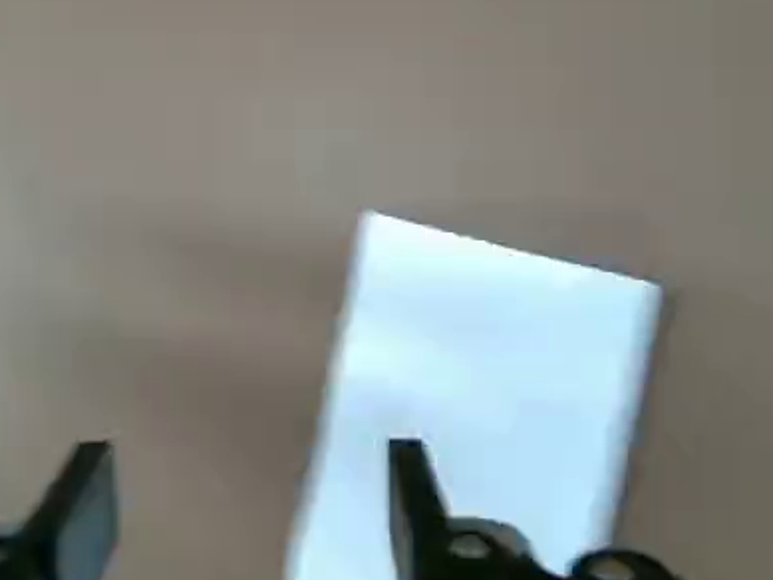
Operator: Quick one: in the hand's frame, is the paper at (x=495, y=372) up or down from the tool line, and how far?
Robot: Down 2.0 inches.
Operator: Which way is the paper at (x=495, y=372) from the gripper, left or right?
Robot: Right.
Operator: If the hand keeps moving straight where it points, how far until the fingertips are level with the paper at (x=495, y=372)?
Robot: Roughly 7.9 inches.
